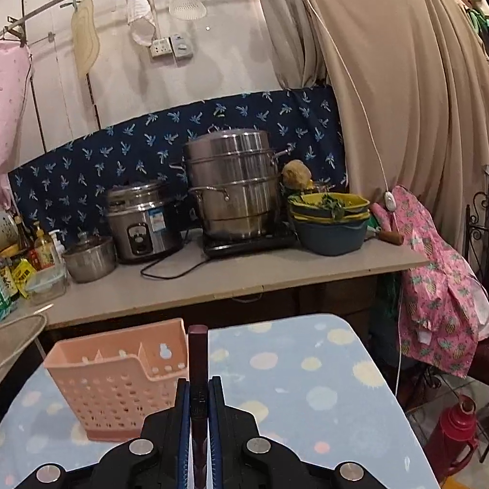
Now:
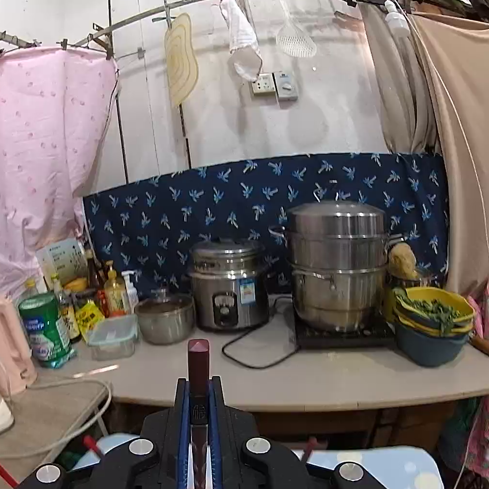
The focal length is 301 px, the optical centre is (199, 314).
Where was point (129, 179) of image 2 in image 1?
[47, 149]
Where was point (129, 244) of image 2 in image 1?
[52, 207]
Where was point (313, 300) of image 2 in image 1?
[213, 213]
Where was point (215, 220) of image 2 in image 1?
[126, 170]
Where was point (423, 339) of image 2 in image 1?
[319, 229]
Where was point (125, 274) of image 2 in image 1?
[52, 233]
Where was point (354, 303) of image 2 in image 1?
[252, 210]
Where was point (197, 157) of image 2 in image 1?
[105, 120]
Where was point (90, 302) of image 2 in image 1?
[23, 260]
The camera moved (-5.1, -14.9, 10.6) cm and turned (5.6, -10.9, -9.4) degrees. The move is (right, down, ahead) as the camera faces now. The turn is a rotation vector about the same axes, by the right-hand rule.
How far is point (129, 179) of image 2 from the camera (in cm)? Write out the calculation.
In image 1: (47, 149)
Lens distortion: too large to triangulate
Depth ≈ 117.6 cm
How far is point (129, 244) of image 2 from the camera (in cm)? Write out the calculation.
In image 1: (52, 207)
Lens distortion: too large to triangulate
Depth ≈ 121.0 cm
